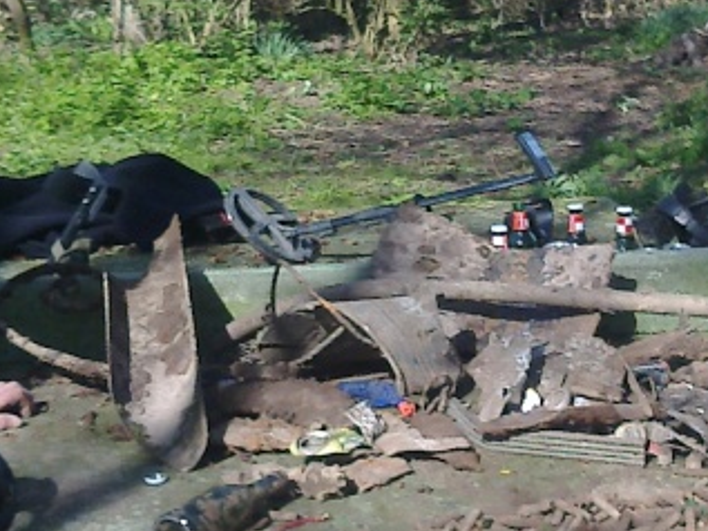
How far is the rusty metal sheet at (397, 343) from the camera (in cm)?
271.7
